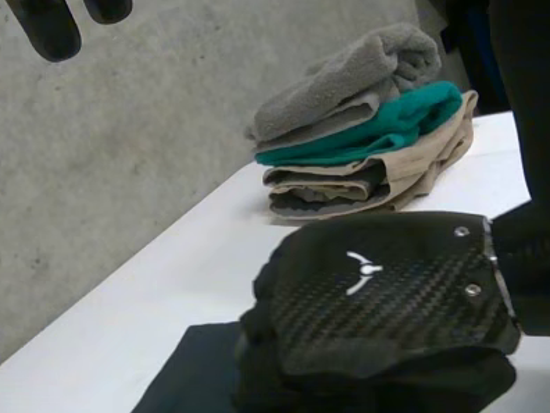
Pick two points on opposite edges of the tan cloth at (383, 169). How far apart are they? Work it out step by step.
Real size: about 25.7 cm
Edges: (274, 212), (472, 135)
Apparent size = sqrt((472 - 274)^2 + (212 - 135)^2) = 212 px
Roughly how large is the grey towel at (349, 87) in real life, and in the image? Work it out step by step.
Real size: about 23.6 cm
Edges: (257, 144), (430, 38)
Apparent size = sqrt((430 - 257)^2 + (144 - 38)^2) = 203 px
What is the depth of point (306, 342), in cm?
20.4
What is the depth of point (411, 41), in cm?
60.3
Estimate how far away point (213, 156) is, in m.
0.961
